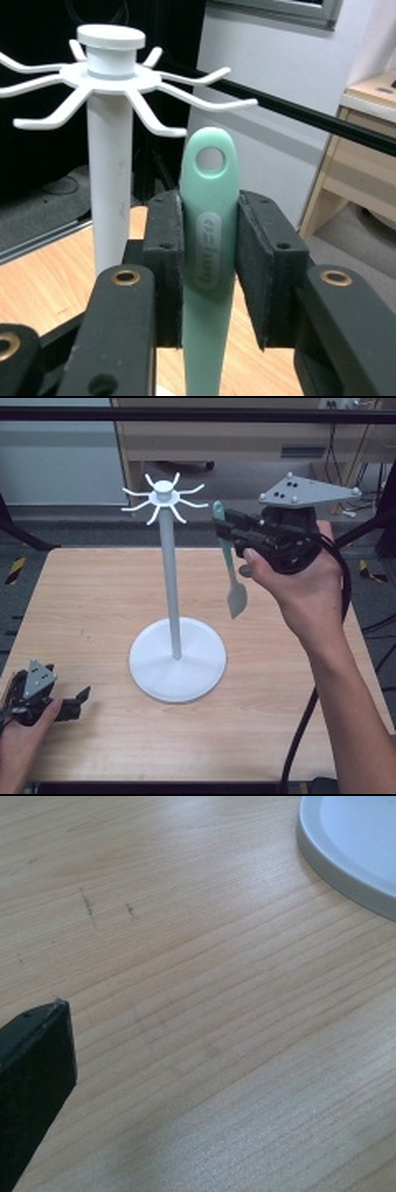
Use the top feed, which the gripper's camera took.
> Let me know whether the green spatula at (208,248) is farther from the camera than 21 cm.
No.
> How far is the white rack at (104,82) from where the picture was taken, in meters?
0.137 m.
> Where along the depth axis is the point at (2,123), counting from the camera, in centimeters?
134.2 cm.
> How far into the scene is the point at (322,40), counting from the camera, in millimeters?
1304 mm.
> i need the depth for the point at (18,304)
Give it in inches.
20.7 in.
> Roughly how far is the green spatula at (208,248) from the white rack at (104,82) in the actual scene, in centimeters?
7.8 cm.
